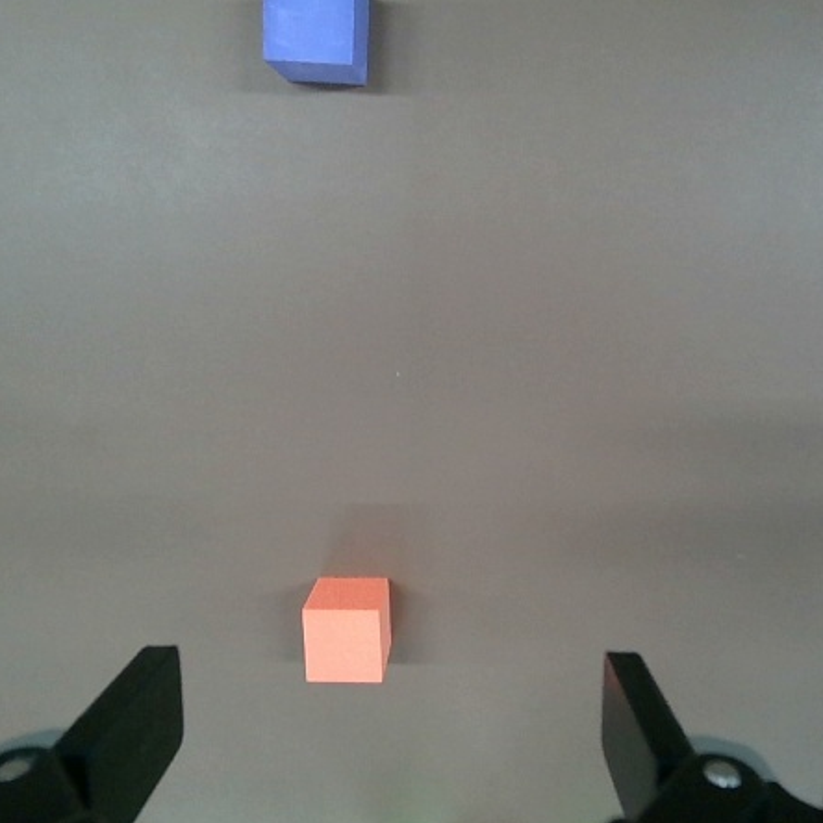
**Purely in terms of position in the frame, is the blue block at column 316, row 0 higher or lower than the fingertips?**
Higher.

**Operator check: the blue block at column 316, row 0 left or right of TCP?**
Left.

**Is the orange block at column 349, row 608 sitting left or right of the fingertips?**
Left.

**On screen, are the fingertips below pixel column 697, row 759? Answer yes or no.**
No.

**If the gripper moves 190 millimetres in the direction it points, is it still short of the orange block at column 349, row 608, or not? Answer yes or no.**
Yes.

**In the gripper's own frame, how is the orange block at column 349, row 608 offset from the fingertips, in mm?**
Left: 61 millimetres, down: 146 millimetres, forward: 382 millimetres.

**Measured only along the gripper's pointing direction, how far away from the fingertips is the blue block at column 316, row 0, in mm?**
Approx. 331 millimetres.

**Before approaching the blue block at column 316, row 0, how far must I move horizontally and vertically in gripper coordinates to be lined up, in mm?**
Left: 70 millimetres, up: 283 millimetres.

